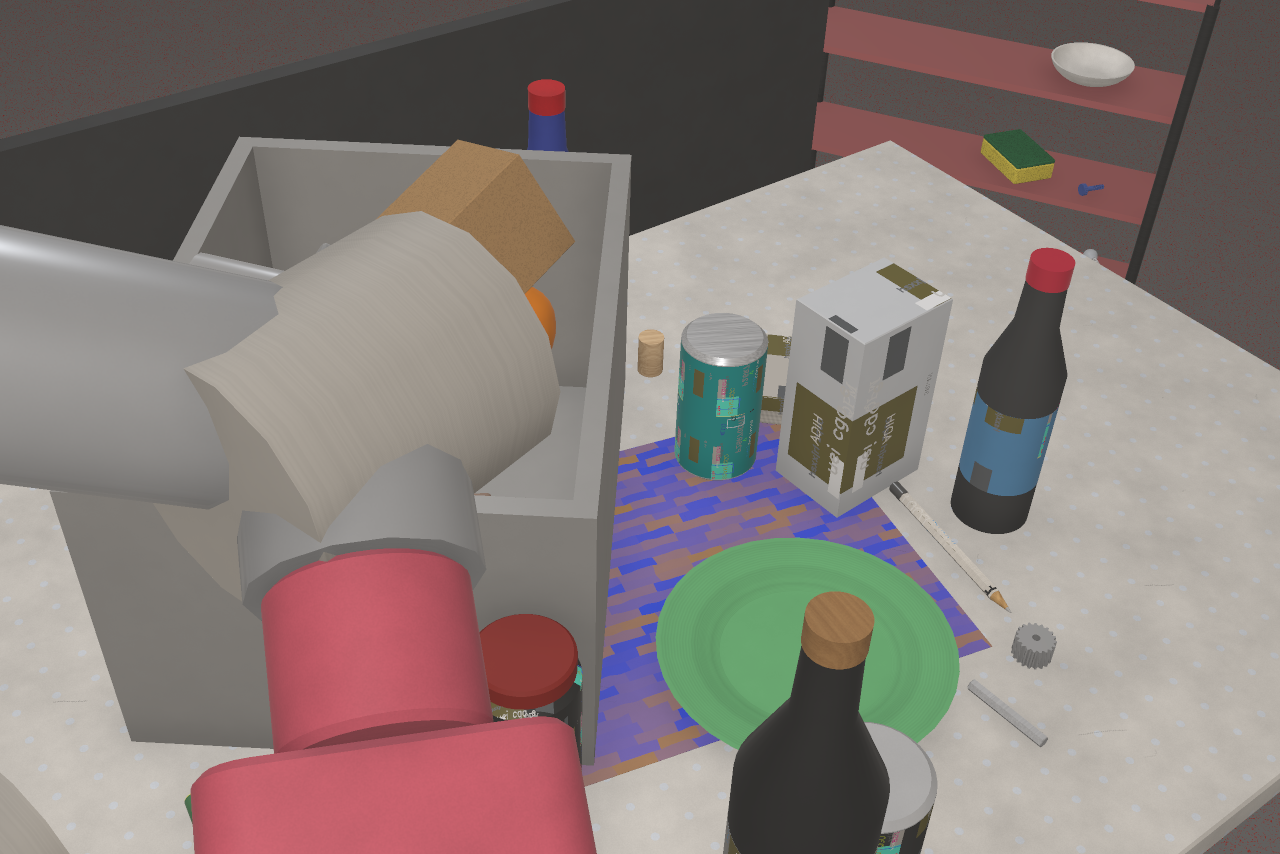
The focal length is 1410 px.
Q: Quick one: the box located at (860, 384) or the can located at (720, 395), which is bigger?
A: the box
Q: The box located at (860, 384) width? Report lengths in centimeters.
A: 11.6 centimetres
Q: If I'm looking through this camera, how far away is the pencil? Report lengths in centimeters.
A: 106.2 centimetres
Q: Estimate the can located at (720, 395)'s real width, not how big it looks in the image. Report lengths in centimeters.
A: 6.3 centimetres
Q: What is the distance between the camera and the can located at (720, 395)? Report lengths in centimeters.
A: 106.1 centimetres
